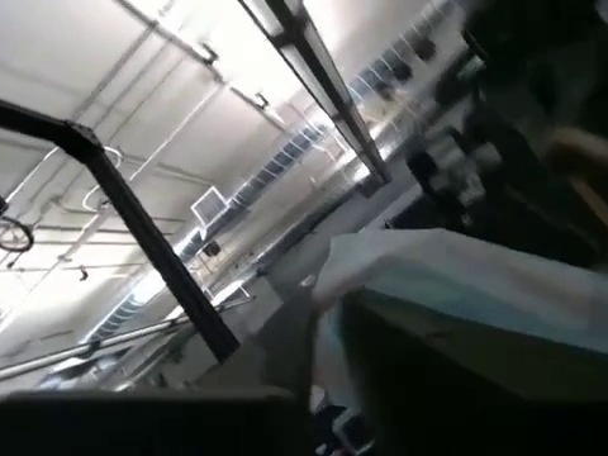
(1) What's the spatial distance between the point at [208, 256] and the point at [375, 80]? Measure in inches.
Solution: 106.6 in
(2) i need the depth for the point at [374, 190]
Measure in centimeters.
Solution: 525.1 cm
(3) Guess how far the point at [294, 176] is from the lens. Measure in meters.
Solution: 4.671 m
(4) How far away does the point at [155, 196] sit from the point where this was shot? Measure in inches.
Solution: 148.1 in
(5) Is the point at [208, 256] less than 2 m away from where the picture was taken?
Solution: No
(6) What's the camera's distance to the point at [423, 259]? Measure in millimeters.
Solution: 94 mm
